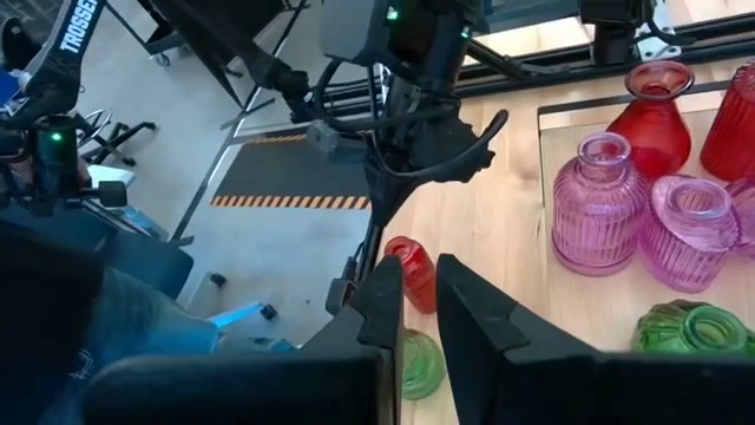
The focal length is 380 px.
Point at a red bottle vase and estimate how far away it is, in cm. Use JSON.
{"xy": [649, 123], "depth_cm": 31.8}
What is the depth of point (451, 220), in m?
0.584
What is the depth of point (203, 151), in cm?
253.5
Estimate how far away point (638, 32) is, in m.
0.585
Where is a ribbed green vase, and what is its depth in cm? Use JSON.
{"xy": [422, 364], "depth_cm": 39.7}
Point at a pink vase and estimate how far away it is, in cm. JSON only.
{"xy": [602, 187], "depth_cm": 27.0}
